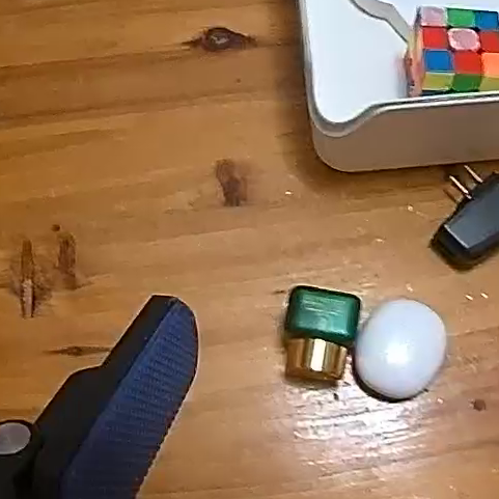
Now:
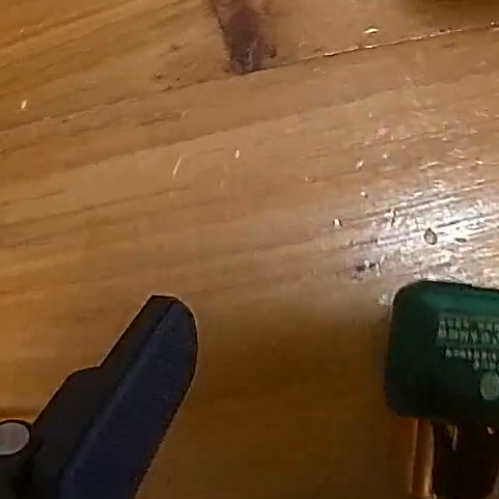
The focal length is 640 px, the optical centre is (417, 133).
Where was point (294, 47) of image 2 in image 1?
[254, 197]
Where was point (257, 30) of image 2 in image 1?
[238, 188]
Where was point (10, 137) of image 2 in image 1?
[113, 223]
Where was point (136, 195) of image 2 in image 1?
[179, 255]
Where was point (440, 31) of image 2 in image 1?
[319, 195]
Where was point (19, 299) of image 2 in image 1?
[115, 297]
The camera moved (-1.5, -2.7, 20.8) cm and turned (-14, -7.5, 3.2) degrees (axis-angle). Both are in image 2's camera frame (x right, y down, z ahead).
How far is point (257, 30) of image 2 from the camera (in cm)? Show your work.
In image 1: (238, 188)
Lens distortion: too large to triangulate
Estimated depth ≈ 16.5 cm
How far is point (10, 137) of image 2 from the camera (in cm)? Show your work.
In image 1: (113, 223)
Lens distortion: too large to triangulate
Estimated depth ≈ 15.2 cm
